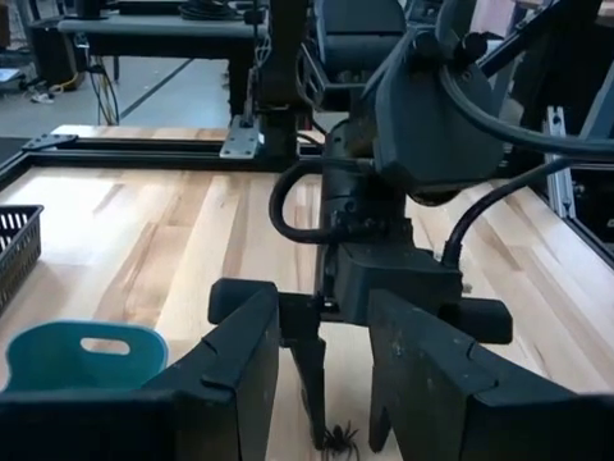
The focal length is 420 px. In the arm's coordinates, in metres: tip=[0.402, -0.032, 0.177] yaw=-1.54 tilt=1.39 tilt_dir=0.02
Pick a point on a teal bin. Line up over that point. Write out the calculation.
Teal bin: at (51, 364)
Spot straight below the gripper: below the picture
Offset right in the picture ≈ -0.163 m
Offset up in the picture ≈ 0.108 m
Picture right, in the arm's axes = (cos(yaw), sin(yaw)) = (cos(-1.54), sin(-1.54)) = (0.031, -1.000)
Picture up, in the arm's axes = (-sin(yaw), cos(yaw)) = (1.000, 0.031)
Move = offset right × picture right + offset up × picture up = -0.163 × (0.031, -1.000) + 0.108 × (1.000, 0.031) = (0.103, 0.166) m
Goal = tip + move = (0.402, -0.032) + (0.103, 0.166) = (0.505, 0.134) m
Distance to move = √(0.103² + 0.166²) = 0.195 m
Lined up before moving (within 0.02 m)? 0.195 ≥ 0.02, so no
